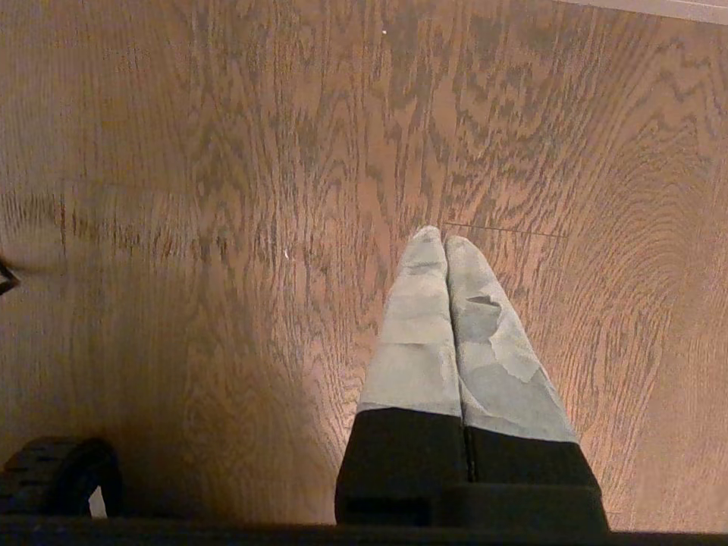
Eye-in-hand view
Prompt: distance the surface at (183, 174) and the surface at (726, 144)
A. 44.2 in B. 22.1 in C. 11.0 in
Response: B. 22.1 in

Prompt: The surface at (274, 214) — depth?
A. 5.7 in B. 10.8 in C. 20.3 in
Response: C. 20.3 in

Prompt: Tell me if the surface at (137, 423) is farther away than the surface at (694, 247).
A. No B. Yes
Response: B. Yes

